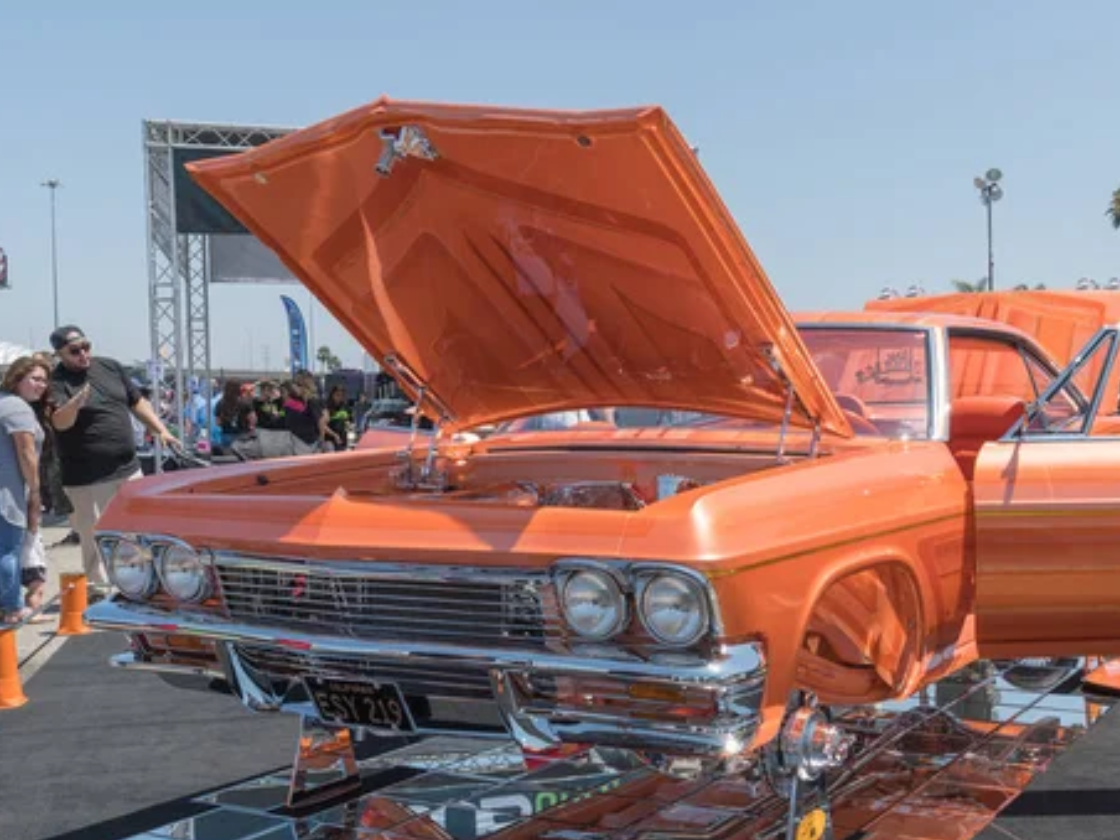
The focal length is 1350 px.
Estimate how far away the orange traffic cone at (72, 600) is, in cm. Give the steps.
Endpoints: (72, 573), (72, 635)
Real size ≈ 35.4 cm
Size in pixels = 635 − 573 = 62 px
Distance = focal length × real size ÷ size in pixels = 1350 × 35.4 ÷ 62 = 770.8 cm
